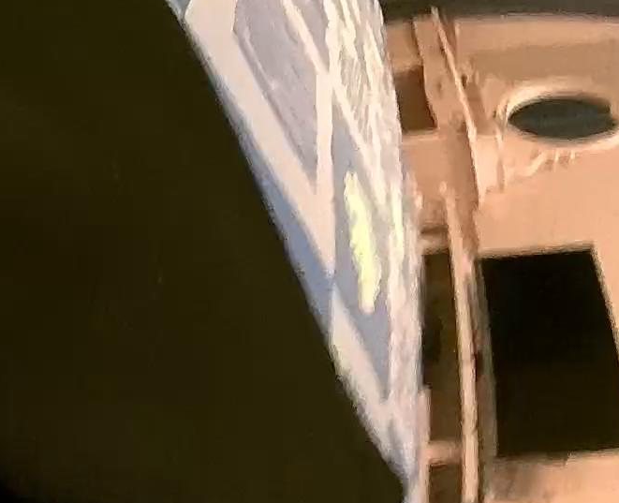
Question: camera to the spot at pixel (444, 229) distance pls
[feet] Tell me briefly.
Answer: Approximately 7.7 feet.

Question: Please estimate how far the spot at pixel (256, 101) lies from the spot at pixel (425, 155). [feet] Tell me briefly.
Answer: Best guess: 7.5 feet.

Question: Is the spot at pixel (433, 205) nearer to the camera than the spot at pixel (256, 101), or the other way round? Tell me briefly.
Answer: The spot at pixel (256, 101), it seems.

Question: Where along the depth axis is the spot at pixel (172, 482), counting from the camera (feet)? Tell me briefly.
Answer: It's 0.5 feet away.

